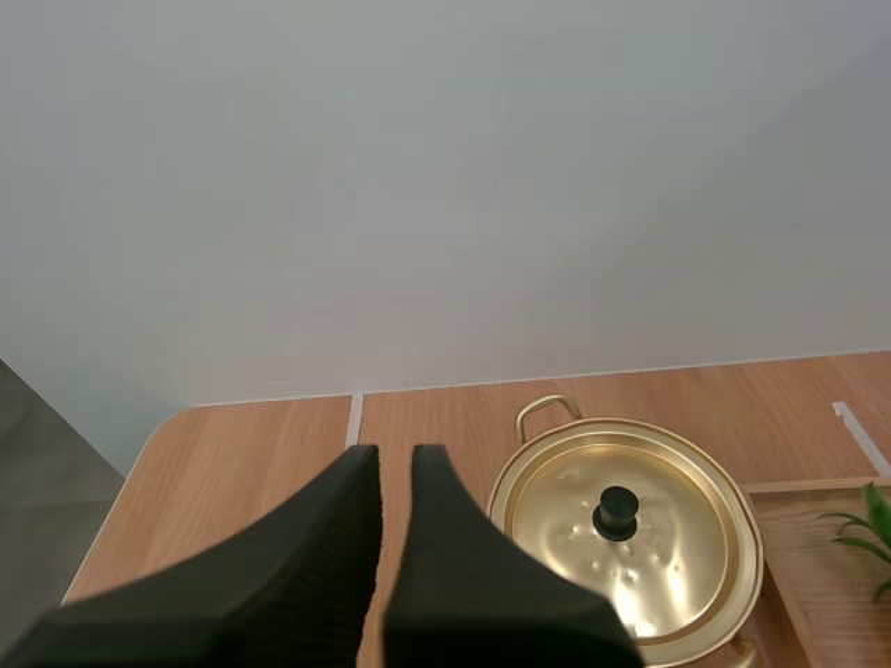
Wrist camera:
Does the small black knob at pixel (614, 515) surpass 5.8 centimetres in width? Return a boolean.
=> False
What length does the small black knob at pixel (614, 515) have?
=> 3.4 centimetres.
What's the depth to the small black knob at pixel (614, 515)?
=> 32.4 centimetres.
